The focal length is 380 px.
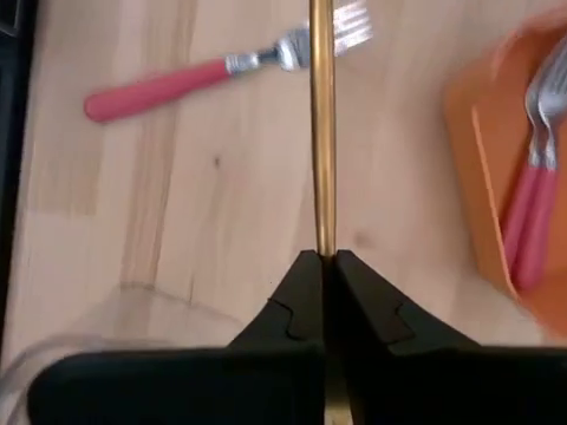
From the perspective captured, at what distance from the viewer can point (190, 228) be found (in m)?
0.277

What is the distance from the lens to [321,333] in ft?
0.210

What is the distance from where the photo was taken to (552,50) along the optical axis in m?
0.278

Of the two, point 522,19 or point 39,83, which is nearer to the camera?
point 39,83

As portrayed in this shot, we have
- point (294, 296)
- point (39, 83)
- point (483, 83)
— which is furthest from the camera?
point (39, 83)

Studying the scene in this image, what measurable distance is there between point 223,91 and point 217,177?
6.0cm

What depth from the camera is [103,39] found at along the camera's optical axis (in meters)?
0.250

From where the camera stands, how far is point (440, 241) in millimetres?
306

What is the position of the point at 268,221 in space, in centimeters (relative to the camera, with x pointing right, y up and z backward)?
(-1.1, -0.7, -28.4)

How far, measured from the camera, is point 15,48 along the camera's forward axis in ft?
0.783

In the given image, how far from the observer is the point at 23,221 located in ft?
0.854

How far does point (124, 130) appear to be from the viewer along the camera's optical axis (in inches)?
10.25

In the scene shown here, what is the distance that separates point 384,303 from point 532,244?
284 millimetres

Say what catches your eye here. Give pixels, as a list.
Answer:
- gold fork (321, 130)

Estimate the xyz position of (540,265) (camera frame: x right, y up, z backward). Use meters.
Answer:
(0.205, -0.042, -0.302)

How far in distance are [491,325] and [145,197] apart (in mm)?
299

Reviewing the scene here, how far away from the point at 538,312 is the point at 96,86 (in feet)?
1.087
